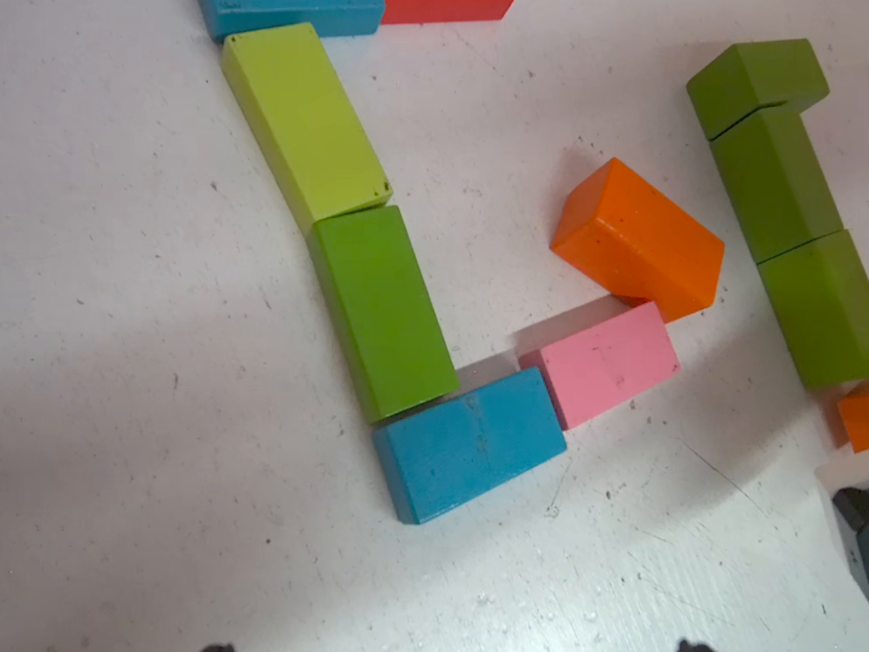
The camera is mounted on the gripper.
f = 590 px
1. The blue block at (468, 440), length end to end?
0.061m
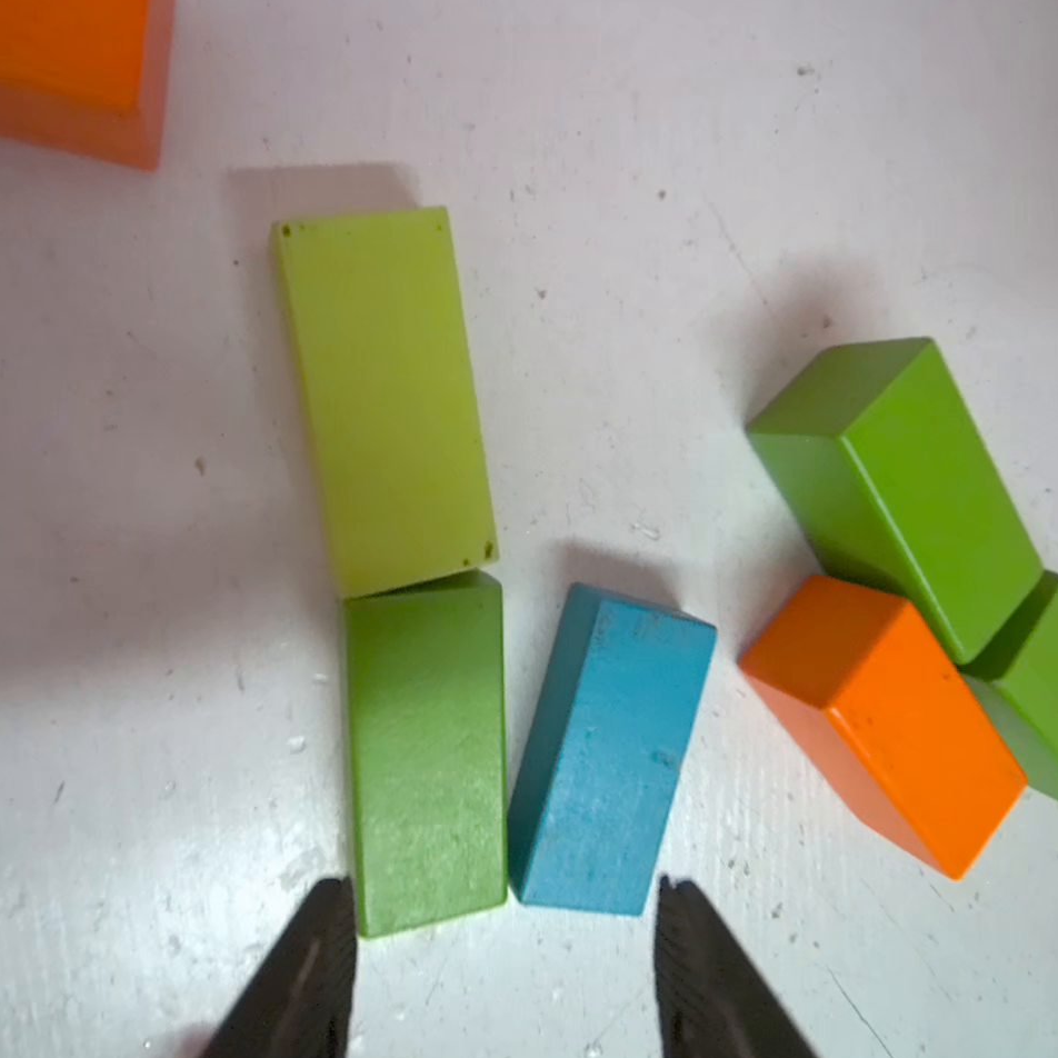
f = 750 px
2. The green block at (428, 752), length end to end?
0.061m
